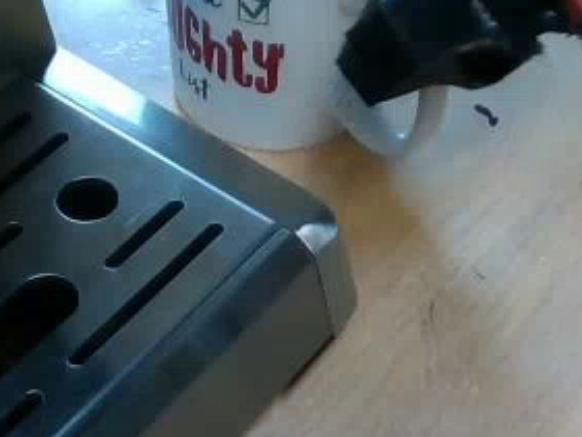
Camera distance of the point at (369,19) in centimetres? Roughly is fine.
Its depth is about 41 cm.

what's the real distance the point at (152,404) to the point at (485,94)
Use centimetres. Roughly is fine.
~23 cm

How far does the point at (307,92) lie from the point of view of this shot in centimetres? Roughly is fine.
Estimated at 48 cm.

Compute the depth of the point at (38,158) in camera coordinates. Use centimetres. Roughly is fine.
Approximately 42 cm.

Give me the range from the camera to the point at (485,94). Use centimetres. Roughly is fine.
53 cm or so.

